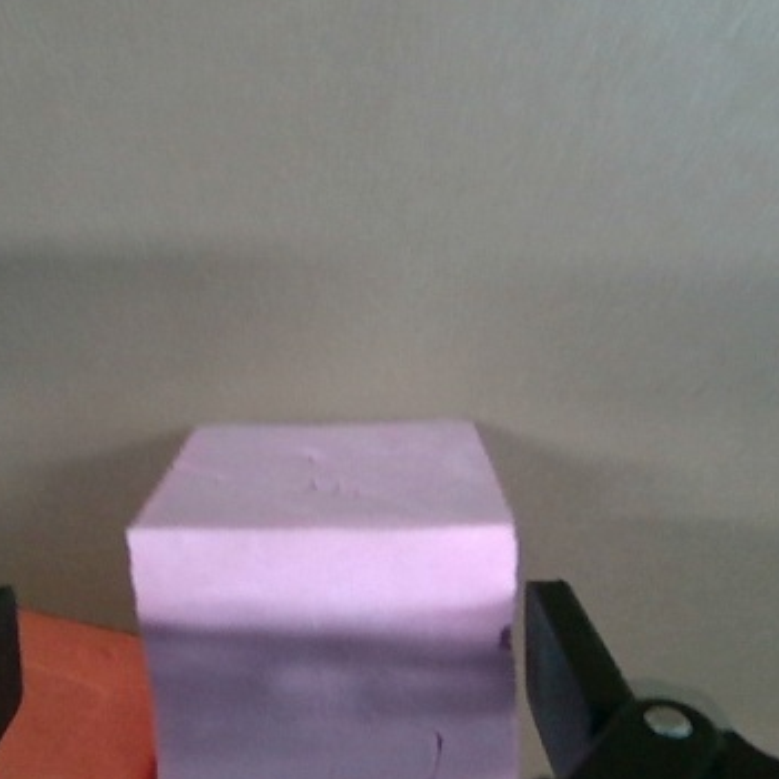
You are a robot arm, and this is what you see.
> To drag the orange block at (76,744) away from the pink block at (329,567), should I pull it rightward in the picture?
A. yes B. no
B
> Sliding the pink block at (329,567) away from the orange block at (76,744)? Push it left or right, as the camera sees it?
A. left B. right
B
